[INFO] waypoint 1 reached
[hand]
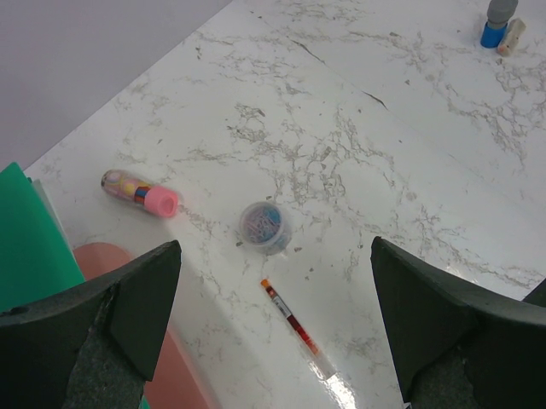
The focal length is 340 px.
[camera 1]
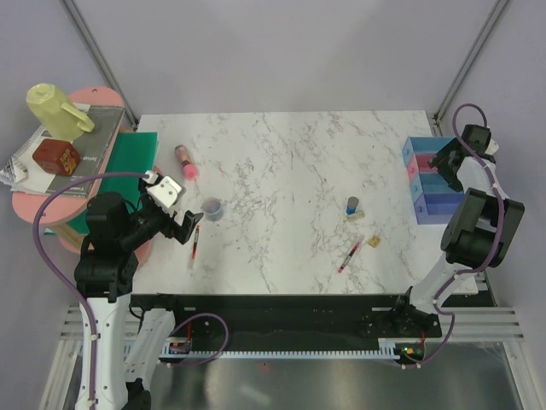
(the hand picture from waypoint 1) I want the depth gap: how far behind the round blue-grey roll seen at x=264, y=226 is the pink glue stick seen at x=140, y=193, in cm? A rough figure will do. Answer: 8 cm.
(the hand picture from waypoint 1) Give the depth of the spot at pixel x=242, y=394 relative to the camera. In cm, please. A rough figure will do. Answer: 41 cm.
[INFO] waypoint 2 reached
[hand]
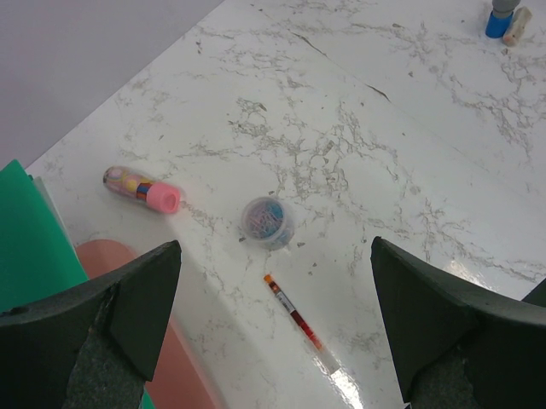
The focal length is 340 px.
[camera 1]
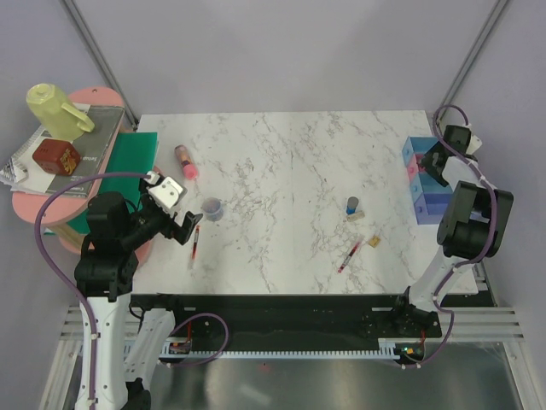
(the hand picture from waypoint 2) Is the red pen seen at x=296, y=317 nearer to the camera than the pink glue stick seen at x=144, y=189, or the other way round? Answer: The red pen.
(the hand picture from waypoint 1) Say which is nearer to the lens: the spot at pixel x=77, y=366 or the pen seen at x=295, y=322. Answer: The spot at pixel x=77, y=366.
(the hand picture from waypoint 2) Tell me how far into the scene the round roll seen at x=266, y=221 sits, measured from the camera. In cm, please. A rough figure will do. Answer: 42 cm.
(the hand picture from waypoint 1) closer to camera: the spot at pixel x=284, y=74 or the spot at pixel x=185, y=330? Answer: The spot at pixel x=185, y=330.
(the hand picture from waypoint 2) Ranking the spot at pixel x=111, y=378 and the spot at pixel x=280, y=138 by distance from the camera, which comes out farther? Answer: The spot at pixel x=280, y=138.
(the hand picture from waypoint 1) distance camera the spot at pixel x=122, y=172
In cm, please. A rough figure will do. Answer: 53 cm.
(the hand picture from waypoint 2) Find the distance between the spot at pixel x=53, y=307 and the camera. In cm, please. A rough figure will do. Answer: 8 cm.
